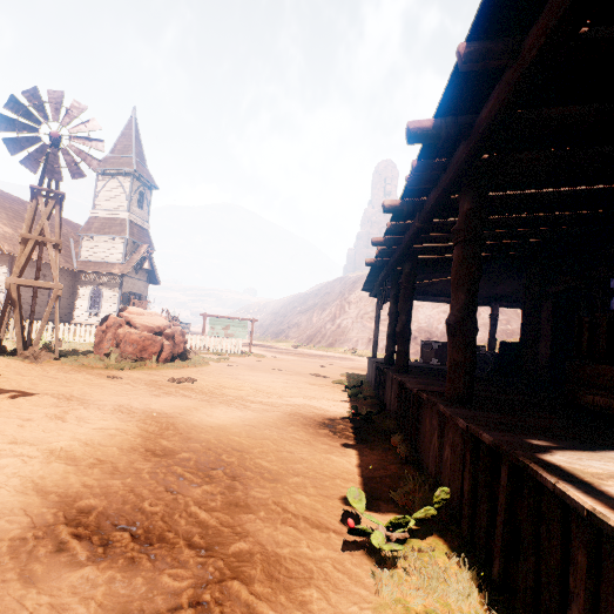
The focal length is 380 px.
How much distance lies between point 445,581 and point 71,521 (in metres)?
2.69

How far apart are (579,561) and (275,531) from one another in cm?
198

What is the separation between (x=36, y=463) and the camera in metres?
3.67

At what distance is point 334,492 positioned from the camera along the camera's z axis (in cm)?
381

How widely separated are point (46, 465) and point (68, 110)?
12.2 meters

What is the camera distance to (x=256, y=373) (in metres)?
13.5

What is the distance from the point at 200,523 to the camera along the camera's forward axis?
2.92 metres

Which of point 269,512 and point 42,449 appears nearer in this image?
point 269,512

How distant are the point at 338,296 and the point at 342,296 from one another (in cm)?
115

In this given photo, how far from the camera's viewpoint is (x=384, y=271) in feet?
33.3

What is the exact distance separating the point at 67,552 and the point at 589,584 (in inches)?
115

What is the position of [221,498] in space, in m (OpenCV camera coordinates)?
(-0.79, 1.77, 3.38)

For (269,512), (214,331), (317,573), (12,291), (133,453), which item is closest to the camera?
(317,573)

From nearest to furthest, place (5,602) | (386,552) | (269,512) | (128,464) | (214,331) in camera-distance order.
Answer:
(5,602), (386,552), (269,512), (128,464), (214,331)

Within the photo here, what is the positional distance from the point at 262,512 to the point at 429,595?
4.68 feet

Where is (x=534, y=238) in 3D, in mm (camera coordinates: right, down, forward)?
(4268, -1265, 7343)

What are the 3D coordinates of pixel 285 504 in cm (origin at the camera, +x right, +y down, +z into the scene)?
(-20, 181, 340)

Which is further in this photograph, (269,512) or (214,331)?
(214,331)

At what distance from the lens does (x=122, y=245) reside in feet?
95.6

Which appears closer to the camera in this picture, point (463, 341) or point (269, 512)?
point (269, 512)

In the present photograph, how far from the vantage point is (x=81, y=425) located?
5121 millimetres

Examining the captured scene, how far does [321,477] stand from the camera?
13.7 ft

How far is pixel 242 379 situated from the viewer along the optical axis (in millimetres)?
11694
